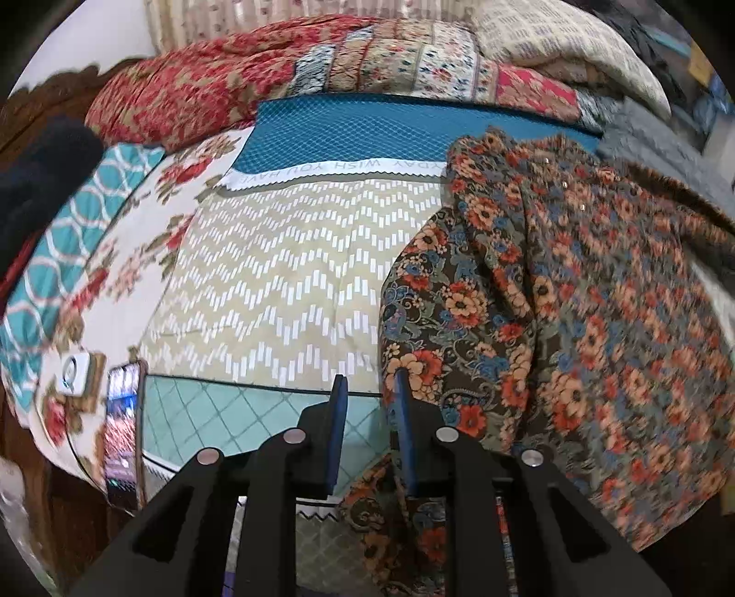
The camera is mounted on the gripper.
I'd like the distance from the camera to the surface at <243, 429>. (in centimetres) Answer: Roughly 19.5 cm from the viewpoint.
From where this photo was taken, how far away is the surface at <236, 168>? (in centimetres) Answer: About 41.4 cm from the camera.
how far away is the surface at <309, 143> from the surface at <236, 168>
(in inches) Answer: roughly 5.4 in
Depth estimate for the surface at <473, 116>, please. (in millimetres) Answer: Depth: 475 mm.
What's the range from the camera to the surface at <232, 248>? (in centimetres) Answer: Approximately 30.5 cm.
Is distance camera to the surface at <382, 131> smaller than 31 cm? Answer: no
